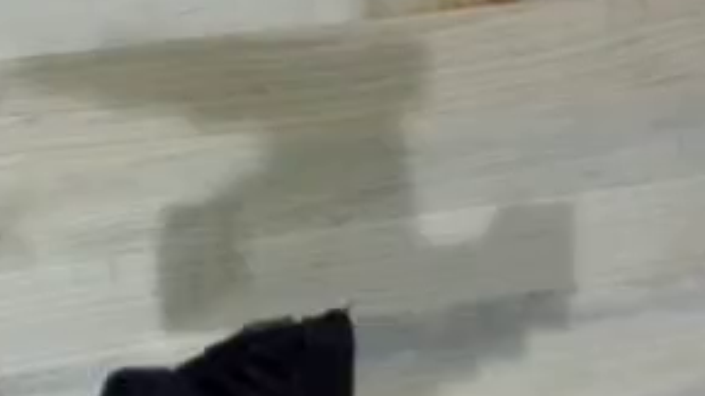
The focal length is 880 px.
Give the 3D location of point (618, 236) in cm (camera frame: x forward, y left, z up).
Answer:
(43.5, -13.1, -2.0)

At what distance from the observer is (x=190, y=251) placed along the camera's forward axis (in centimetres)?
40.6

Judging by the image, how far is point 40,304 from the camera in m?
0.398

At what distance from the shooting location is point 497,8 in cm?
41.8

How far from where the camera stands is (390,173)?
0.416m

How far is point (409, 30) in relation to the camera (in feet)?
1.355

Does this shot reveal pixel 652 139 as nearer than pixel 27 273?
No

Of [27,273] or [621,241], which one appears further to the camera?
[621,241]

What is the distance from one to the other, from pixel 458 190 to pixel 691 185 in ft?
0.387

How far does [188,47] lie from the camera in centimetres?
39.9

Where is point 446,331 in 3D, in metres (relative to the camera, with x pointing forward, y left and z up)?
(0.426, -0.045, -0.065)

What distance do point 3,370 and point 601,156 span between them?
0.298 metres

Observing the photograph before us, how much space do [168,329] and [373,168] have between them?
0.121 metres

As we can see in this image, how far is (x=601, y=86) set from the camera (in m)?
0.428

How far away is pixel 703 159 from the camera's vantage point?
1.437 feet

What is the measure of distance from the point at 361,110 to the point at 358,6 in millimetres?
47

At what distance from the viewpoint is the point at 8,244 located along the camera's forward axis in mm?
394

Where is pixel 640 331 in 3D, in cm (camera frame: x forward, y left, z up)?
(44.0, -14.5, -6.7)

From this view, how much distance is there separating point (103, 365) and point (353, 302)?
0.120 m

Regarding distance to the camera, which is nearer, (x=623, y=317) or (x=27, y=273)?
(x=27, y=273)

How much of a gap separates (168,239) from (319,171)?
76mm
